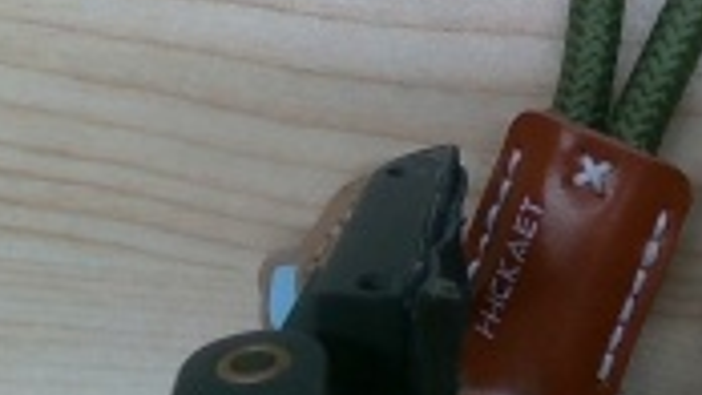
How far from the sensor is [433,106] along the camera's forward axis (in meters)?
0.121

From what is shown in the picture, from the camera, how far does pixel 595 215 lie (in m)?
0.102

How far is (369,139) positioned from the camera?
12.4 centimetres

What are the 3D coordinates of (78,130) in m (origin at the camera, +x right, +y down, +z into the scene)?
(-0.038, -0.010, 0.138)

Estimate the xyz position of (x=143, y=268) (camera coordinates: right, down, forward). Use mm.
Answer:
(-29, 10, 138)

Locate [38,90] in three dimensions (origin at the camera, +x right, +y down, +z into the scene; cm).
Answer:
(-4.4, -1.6, 13.9)

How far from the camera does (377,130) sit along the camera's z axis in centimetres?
12.4

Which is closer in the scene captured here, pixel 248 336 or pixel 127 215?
pixel 248 336

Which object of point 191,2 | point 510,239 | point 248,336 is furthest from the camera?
point 191,2

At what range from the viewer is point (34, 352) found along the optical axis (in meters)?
0.146

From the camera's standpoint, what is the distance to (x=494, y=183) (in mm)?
107

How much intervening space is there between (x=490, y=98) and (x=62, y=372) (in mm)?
78

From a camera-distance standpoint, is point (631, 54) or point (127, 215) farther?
point (127, 215)

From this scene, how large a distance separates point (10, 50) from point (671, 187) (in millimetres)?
97

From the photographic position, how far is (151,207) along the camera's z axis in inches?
5.37

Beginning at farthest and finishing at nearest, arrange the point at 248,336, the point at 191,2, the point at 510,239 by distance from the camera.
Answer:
the point at 191,2
the point at 510,239
the point at 248,336

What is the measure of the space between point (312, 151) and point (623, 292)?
0.049 m

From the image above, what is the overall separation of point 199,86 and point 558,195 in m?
0.056

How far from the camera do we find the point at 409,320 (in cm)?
7.0

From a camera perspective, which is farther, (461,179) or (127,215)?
(127,215)

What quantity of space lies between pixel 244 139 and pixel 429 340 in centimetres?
6.4

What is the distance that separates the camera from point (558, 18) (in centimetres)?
11.3
